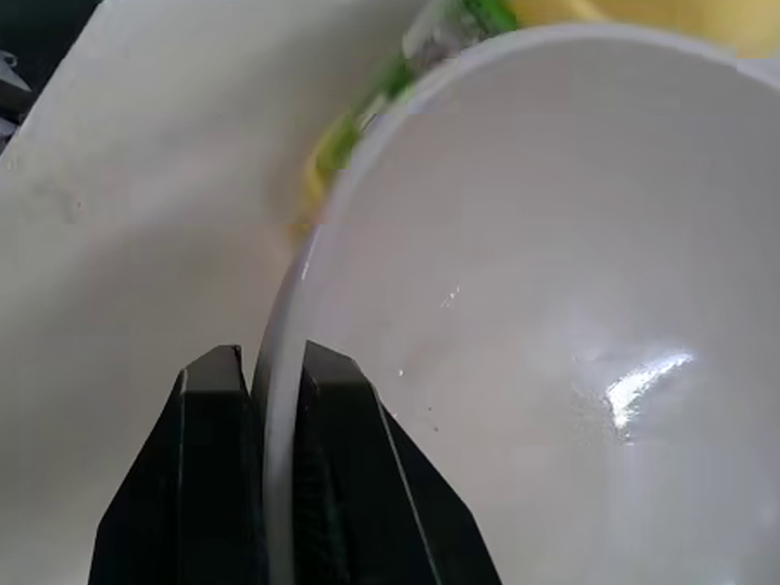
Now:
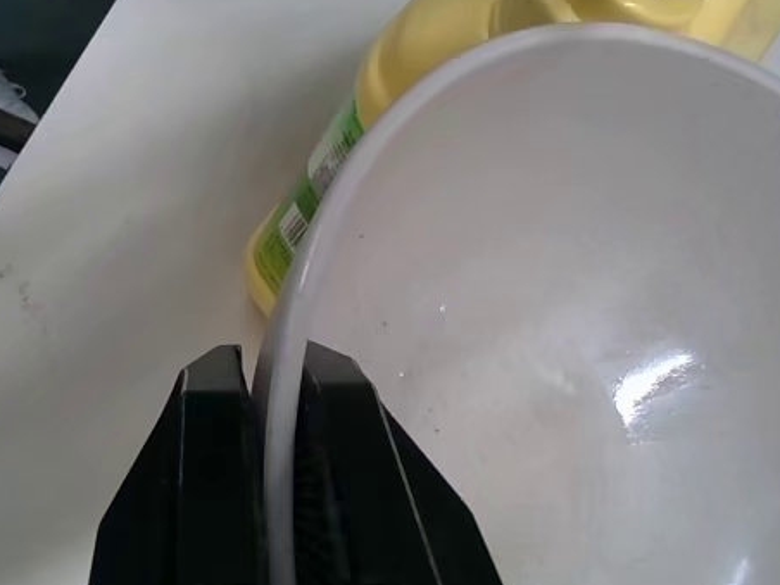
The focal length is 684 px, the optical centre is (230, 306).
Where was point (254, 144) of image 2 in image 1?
[302, 82]
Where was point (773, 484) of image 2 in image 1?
out of view
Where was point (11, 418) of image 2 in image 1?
[59, 342]
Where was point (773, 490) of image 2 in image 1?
out of view
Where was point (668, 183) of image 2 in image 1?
out of view
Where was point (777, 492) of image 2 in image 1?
out of view
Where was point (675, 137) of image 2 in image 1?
out of view
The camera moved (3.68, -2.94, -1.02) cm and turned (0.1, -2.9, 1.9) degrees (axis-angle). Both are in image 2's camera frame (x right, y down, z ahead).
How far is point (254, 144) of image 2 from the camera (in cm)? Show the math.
Match in image 1: (302, 82)
Lens distortion: small
With the camera's turn undone = (302, 82) rotated by (-0.1, 2.9, -1.9) degrees = (330, 79)
Shift in x = 330 − 254 = 76 px
Pixels from centre = 330 − 230 = 100 px
Depth = (focal length × move right − pixels from centre × move ahead) ÷ shift = (684 × 3.68 − 100 × (-1.02)) ÷ 76 = (2517.12 − (-102)) ÷ 76 = 2619.12 ÷ 76 = 34.5 cm
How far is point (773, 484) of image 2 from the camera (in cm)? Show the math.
Match in image 1: out of view, so can't triangulate
Depth ≈ 13.6 cm
